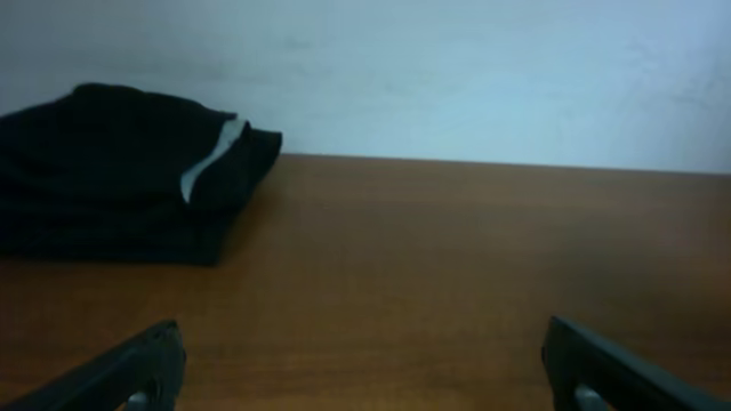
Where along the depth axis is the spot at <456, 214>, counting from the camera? 49.1 centimetres
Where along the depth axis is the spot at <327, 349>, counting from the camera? 29.2 centimetres
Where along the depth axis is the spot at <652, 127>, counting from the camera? 63.9 centimetres
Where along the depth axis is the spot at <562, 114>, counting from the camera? 61.6 centimetres
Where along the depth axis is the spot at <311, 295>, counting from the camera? 34.1 centimetres
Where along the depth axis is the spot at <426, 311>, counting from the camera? 33.7 centimetres
